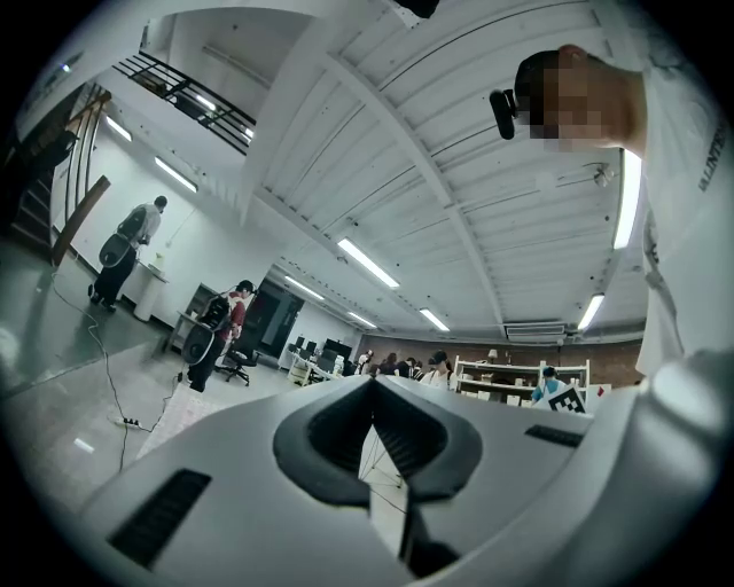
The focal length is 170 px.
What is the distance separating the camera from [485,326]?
3603 millimetres

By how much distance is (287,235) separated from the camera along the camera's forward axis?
3190mm

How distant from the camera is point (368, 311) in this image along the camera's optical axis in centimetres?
530.1

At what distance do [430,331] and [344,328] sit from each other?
2542 mm

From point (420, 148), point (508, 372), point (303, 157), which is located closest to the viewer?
point (420, 148)

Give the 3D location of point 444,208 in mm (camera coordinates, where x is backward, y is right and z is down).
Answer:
(-1532, 748, -835)

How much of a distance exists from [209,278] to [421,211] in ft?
11.885

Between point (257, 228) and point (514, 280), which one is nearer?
point (514, 280)

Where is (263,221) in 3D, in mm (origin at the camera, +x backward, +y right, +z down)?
(-2962, -2066, -1390)

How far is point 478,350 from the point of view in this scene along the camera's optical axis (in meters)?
3.807

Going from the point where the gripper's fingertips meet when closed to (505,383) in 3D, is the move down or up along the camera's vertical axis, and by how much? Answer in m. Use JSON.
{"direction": "down", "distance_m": 1.839}

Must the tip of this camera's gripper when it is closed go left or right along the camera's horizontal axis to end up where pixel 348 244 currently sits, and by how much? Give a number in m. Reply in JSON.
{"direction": "left", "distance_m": 0.272}

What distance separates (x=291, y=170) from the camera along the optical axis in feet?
6.029

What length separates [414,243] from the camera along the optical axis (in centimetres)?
237.9

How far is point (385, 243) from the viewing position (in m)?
2.570

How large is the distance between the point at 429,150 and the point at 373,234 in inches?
54.57

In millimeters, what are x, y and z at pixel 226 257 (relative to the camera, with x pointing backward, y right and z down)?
(-2731, -2704, -670)

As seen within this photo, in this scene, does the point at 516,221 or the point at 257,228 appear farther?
the point at 257,228

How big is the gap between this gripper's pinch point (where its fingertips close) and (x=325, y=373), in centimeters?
354.9

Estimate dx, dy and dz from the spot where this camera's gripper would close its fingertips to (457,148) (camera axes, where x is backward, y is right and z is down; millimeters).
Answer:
(-1036, 758, -1303)

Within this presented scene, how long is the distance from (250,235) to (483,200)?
12.930 ft

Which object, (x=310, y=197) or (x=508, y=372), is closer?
(x=310, y=197)

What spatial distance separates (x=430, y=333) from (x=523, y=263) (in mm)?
3339

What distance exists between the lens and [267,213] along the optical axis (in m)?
2.717

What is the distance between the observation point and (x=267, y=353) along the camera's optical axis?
15.039ft

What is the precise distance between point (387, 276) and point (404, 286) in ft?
3.198

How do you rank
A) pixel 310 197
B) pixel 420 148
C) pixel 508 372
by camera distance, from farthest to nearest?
pixel 508 372
pixel 310 197
pixel 420 148
